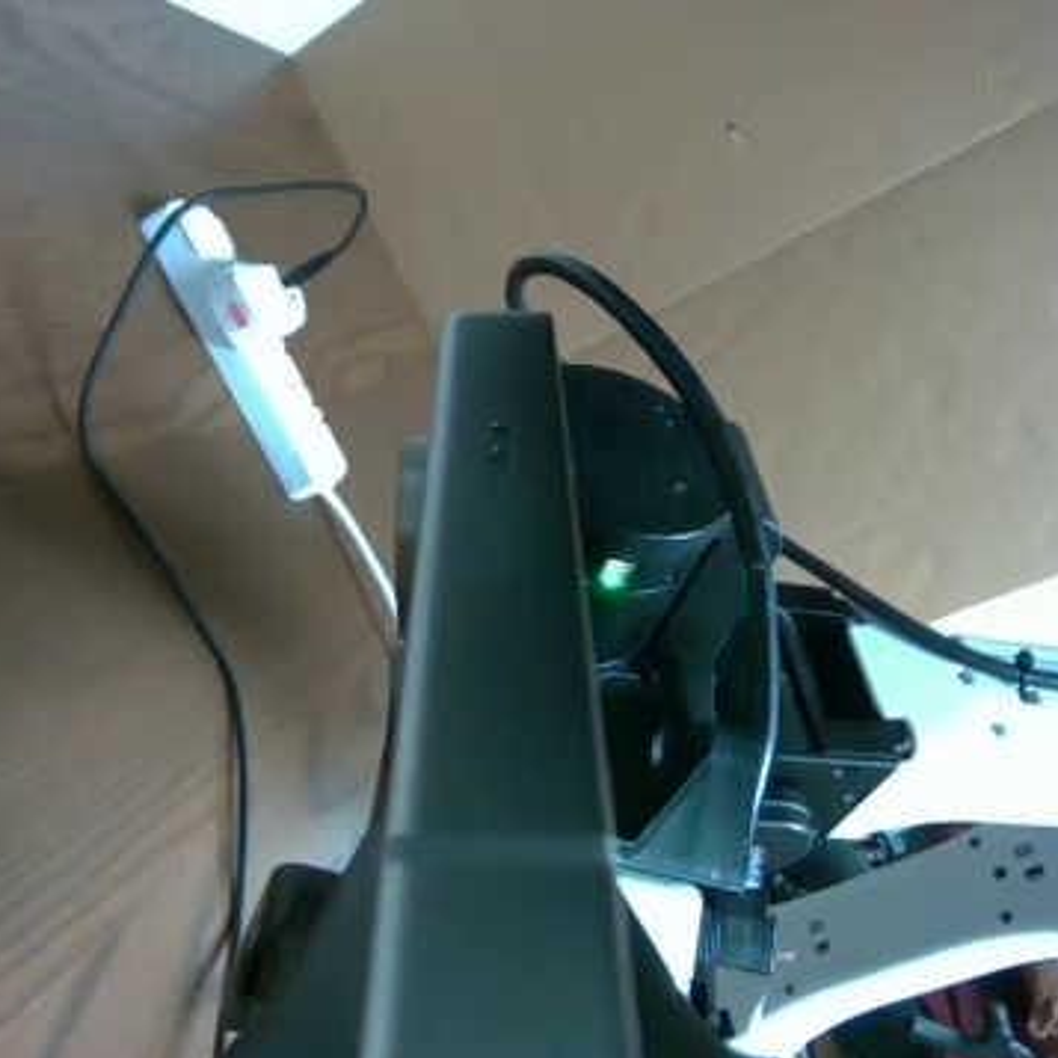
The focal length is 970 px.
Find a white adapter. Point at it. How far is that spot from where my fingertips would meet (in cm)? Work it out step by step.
Where the fingertips would meet: pixel (495, 875), depth ≈ 9.5 cm
White adapter: pixel (244, 309), depth ≈ 58.9 cm
Ahead = object depth - fingertip depth = 58.9 - 9.5 = 49.4 cm
Right of the fingertips ≈ -15.9 cm
Down from the fingertips ≈ -17.2 cm
Distance = √(ahead² + right² + down²) = √(49.4² + (-15.9)² + (-17.2)²) = 54.7 cm
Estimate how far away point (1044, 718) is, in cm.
29.8
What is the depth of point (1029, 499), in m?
0.91
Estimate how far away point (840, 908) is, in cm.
45.0
